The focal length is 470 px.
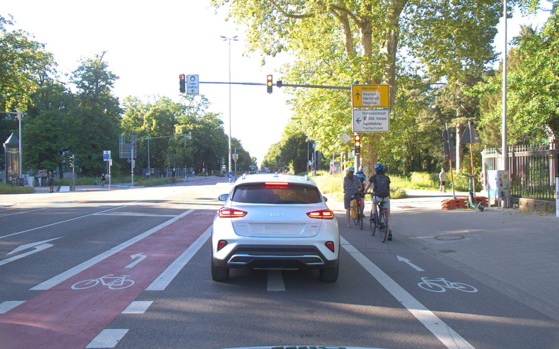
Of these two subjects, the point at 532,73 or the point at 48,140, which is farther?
the point at 48,140

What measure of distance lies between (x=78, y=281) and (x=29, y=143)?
2371 inches

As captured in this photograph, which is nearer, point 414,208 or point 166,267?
point 166,267

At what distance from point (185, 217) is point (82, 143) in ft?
175

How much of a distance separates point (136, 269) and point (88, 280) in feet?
3.01

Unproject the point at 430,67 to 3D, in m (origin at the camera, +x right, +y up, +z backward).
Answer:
(6.61, 4.47, -21.26)

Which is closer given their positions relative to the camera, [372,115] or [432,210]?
[432,210]

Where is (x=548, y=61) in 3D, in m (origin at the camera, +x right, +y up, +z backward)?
(9.30, 3.71, -16.55)

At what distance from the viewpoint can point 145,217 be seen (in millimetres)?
15581

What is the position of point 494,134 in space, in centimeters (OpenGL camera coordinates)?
(2170, 369, -4844)

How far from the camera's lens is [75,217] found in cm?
1539

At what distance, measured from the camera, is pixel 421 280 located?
6.93 metres

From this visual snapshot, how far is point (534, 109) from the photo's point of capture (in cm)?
1606

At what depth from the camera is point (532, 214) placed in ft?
44.2

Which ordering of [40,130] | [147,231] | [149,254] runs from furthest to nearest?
[40,130] → [147,231] → [149,254]

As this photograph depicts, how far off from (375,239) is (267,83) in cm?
1286

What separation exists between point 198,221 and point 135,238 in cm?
366

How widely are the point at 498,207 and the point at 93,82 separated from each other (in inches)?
2283

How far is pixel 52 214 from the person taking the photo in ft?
56.8

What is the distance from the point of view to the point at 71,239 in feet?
34.6

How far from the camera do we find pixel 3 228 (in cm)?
1268

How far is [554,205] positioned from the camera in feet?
45.8

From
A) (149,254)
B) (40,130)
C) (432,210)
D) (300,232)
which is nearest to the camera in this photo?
(300,232)
